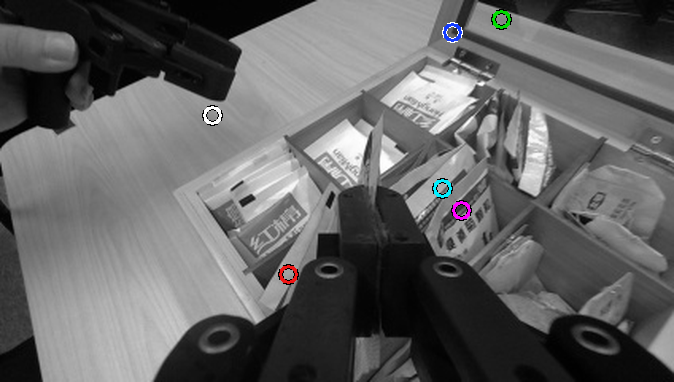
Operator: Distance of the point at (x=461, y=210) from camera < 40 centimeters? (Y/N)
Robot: Y
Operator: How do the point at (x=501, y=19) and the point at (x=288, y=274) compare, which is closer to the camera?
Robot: the point at (x=288, y=274)
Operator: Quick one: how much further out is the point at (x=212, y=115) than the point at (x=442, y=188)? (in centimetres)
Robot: 19.3 centimeters
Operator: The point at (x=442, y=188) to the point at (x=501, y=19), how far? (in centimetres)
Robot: 37.9 centimeters
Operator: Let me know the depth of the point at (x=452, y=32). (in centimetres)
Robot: 27.1 centimeters
